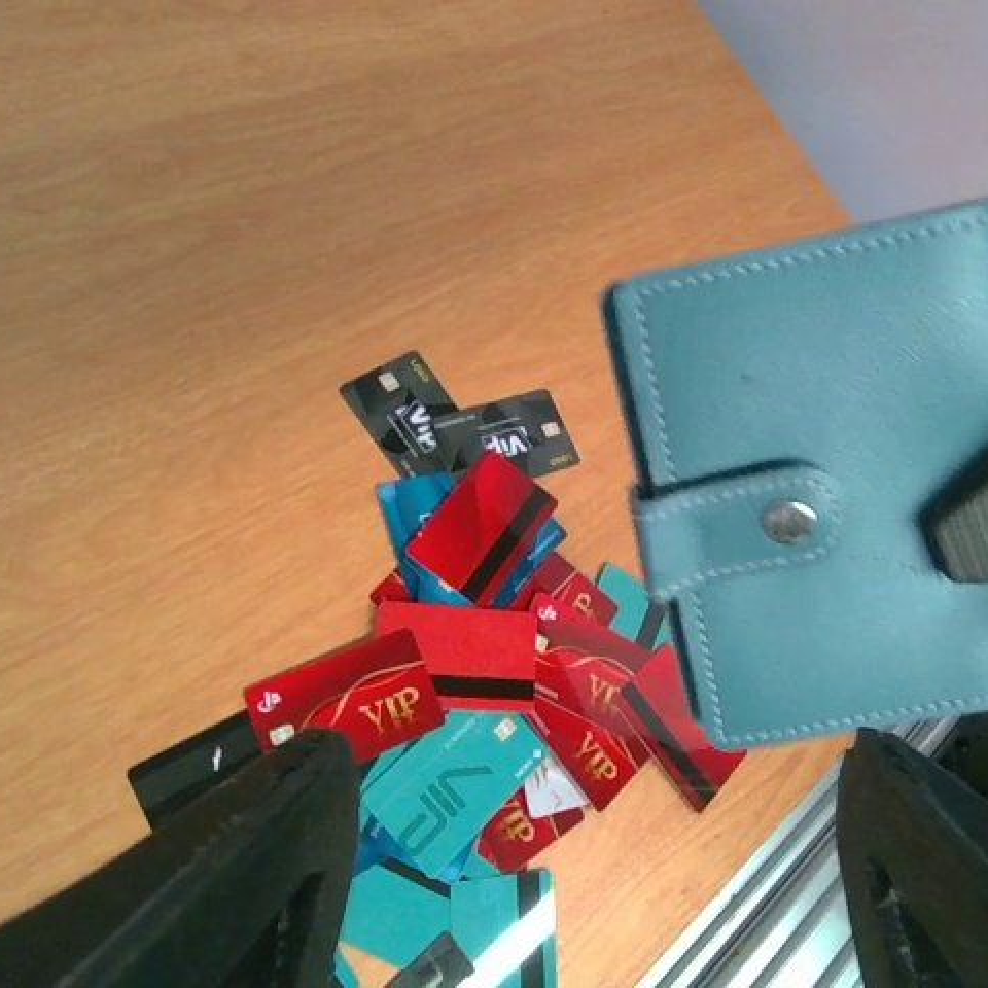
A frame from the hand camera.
Hey, which is nearer the camera, the glossy blue VIP card at 460,772 or the card holder?
A) the card holder
B) the glossy blue VIP card
A) the card holder

Estimate the physical length of the glossy blue VIP card at 460,772 from the picture.
A) 18.2 cm
B) 8.4 cm
B) 8.4 cm

Quick check: the glossy blue VIP card at 460,772 wider than 10 cm?
A) Yes
B) No
B) No

Roughly how far is the glossy blue VIP card at 460,772 from the metal snap at 789,519 in the actual scene?
A) 30.6 cm
B) 66.5 cm
A) 30.6 cm

